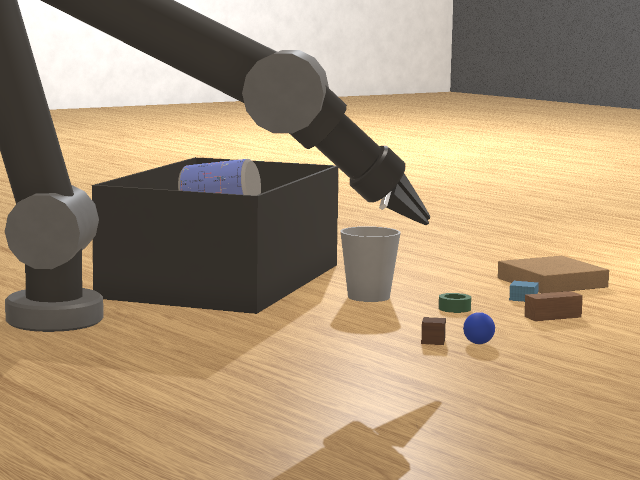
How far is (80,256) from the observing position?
1.85 meters

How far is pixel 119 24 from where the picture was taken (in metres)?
1.73

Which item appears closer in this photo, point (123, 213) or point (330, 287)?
point (123, 213)

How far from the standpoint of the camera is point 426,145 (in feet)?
13.59

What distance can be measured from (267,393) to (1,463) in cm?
35.0

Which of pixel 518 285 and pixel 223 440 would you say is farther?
pixel 518 285

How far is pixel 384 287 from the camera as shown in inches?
79.71

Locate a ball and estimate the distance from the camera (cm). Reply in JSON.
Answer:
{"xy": [479, 328], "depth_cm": 176.7}

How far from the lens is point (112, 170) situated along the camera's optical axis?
3444 mm

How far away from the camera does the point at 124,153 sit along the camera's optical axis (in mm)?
3806

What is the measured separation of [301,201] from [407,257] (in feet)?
1.14

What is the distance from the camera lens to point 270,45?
5759 millimetres

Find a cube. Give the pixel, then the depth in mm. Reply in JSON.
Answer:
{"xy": [433, 331], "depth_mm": 1780}

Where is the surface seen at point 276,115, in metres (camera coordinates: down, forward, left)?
(-0.155, 1.691, 0.054)

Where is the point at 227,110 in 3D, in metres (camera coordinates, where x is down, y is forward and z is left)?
(-0.501, 5.239, 0.358)

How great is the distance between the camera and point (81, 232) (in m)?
1.80

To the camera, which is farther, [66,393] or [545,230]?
[545,230]

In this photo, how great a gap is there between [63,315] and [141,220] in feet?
0.72

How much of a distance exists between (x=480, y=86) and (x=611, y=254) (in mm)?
3961
